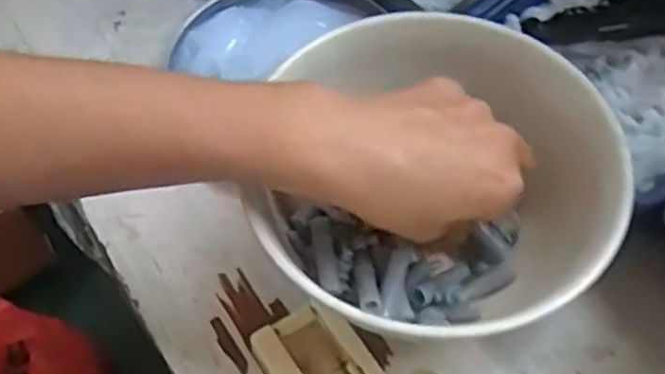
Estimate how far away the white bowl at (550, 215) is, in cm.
35.6
